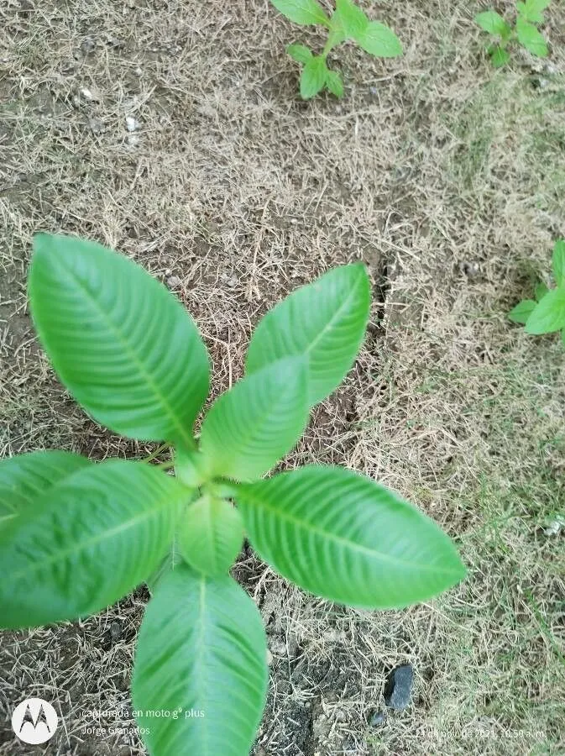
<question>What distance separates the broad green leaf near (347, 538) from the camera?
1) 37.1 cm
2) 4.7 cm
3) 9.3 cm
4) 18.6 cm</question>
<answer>1</answer>
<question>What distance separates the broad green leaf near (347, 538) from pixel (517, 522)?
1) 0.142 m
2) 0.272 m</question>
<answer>2</answer>
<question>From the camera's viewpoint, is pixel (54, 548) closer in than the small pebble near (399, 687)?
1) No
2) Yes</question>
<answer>2</answer>
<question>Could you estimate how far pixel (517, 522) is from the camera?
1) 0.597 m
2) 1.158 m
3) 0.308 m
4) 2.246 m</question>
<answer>1</answer>
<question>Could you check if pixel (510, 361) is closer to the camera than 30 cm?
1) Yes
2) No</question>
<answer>2</answer>
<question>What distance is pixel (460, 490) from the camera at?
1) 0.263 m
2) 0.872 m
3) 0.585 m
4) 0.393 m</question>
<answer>3</answer>
